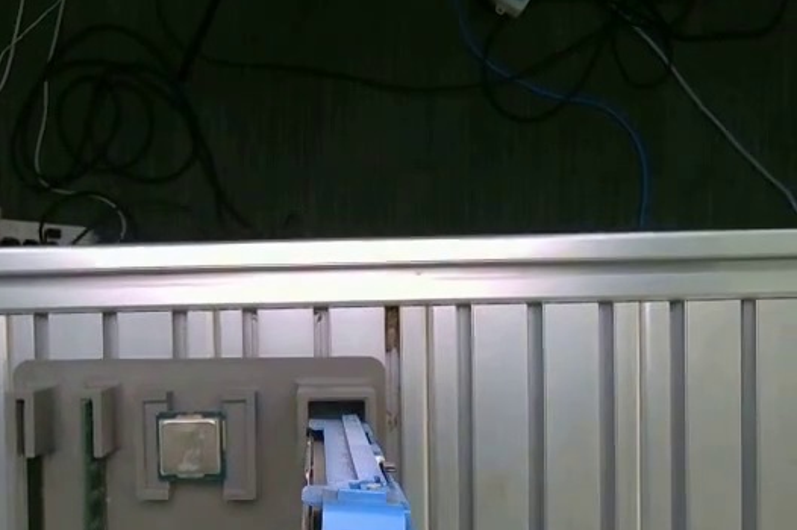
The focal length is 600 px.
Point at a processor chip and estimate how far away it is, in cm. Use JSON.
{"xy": [190, 436], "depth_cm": 31.9}
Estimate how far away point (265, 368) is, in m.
0.331
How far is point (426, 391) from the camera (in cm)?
34.0
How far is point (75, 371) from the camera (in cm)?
33.2
